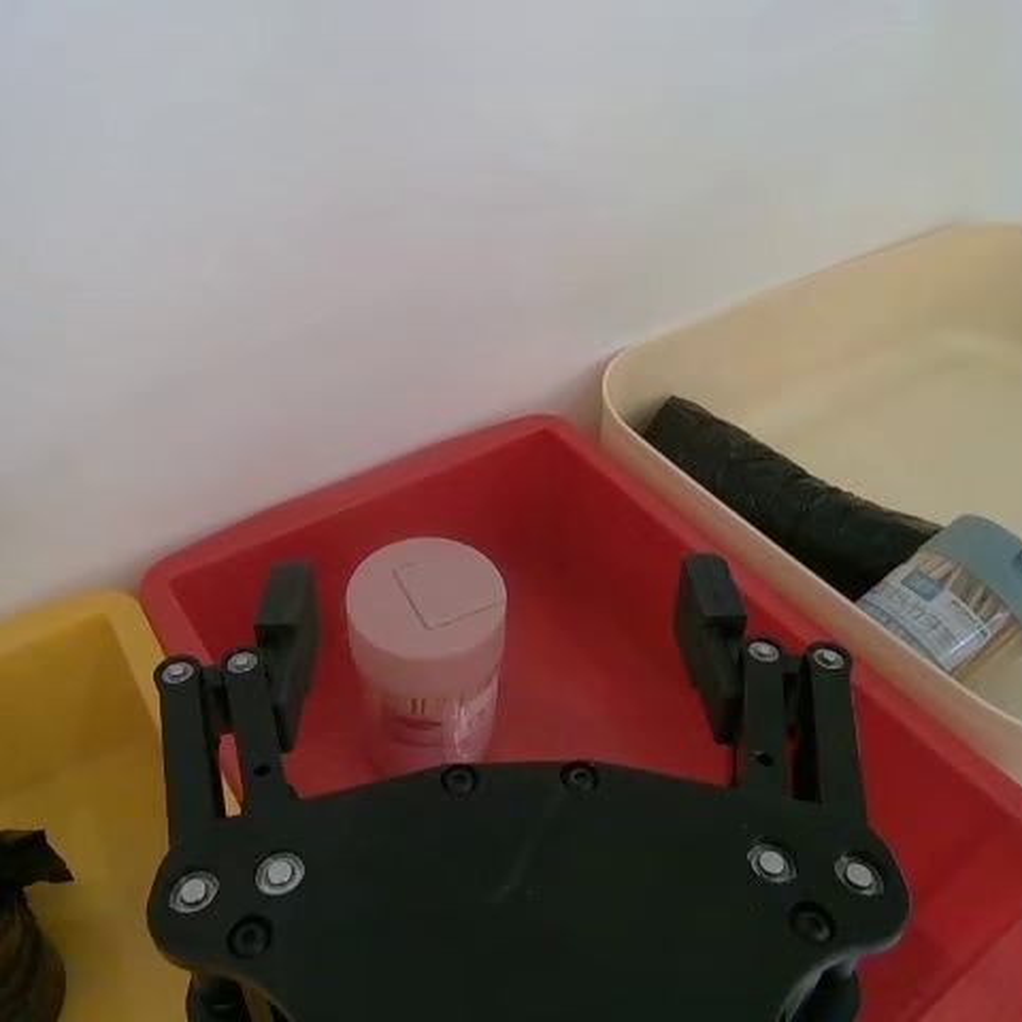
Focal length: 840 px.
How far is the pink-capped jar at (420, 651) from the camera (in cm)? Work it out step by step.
Real size ≈ 4.7 cm
Endpoints: (354, 663), (505, 638)
Size in the image = sqrt((505 - 354)^2 + (663 - 638)^2) = 153 px
Distance from the camera = focal length * real size / size in the image = 840 * 4.7 / 153 = 25.8 cm
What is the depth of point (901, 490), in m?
0.475
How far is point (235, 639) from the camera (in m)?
0.303
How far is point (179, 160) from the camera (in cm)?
22.6
